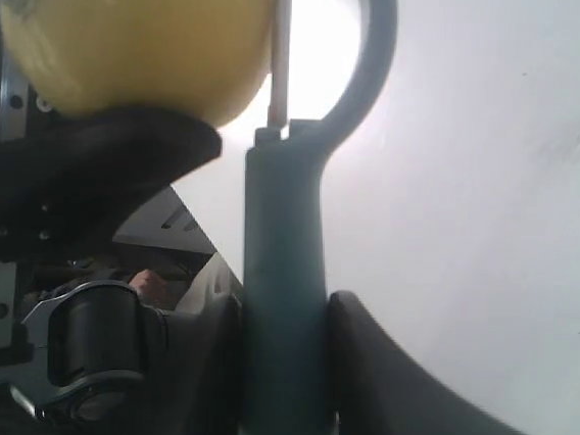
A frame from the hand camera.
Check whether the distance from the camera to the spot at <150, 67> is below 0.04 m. no
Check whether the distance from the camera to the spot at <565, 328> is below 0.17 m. no
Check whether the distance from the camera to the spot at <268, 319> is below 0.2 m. yes
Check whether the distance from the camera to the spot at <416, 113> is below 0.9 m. yes
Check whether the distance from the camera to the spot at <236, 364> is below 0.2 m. yes
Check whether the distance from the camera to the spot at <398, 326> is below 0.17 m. no
